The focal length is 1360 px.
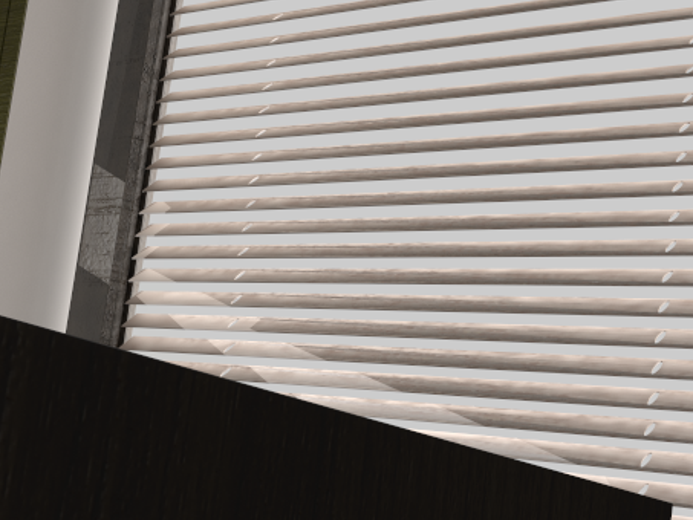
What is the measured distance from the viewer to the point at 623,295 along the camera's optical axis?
1160cm

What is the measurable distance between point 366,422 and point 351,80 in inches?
58.0

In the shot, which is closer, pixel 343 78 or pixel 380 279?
pixel 380 279

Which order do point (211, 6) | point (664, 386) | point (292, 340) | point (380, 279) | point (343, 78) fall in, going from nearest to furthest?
point (380, 279), point (343, 78), point (211, 6), point (292, 340), point (664, 386)

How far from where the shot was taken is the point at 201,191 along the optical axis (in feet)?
34.9

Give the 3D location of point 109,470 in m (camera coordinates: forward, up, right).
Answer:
(0.35, -0.06, -0.06)

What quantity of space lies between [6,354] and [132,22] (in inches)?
73.1

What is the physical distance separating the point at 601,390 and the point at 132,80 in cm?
89

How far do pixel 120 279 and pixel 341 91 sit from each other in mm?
9197

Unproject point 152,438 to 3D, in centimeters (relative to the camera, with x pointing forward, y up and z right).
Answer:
(37, -5, -5)

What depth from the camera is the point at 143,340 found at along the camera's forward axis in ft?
6.62

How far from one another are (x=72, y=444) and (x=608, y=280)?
52.7 inches

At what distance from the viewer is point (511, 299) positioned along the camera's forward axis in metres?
1.71

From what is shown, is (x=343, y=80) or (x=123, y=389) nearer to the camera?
(x=123, y=389)

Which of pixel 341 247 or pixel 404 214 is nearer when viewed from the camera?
pixel 341 247

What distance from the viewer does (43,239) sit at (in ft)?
6.72

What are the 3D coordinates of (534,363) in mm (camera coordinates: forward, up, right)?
(1656, -125, 223)

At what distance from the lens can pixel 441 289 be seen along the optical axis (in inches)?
438

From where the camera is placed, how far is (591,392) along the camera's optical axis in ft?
5.30

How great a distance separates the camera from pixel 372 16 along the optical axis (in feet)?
37.0

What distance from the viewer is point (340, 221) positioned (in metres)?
1.88

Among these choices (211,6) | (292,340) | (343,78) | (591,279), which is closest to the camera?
(591,279)

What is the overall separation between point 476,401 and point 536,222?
948cm
